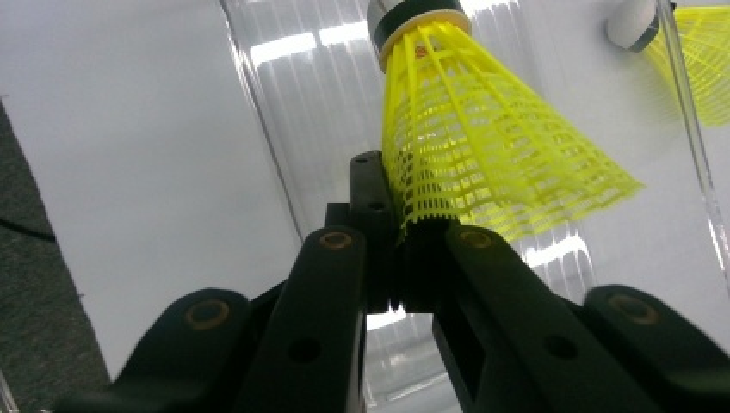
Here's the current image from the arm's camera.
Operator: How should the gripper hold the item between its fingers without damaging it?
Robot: It should use a light grip so the thin plastic mesh skirt doesn't get crushed or bent.
Operator: What's the distance to the yellow shuttlecock seen at 481,147 from the camera position (cm)? Round it. Number only.
Robot: 9
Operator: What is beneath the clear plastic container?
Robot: The clear plastic container is on a plain white surface.
Operator: need distance the point at 19,264 to the yellow shuttlecock seen at 481,147
(in cm) Round it. Number only.
Robot: 101
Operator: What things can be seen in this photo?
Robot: Shuttlecocks, a clear container, a black gripper, a white surface
Operator: Between the point at 42,121 and the point at 140,332, how far is it (cm)? Round it. Number only.
Robot: 11
Operator: I'd like the distance from the camera to the point at 451,360. (in cm) Round it. Number only.
Robot: 8
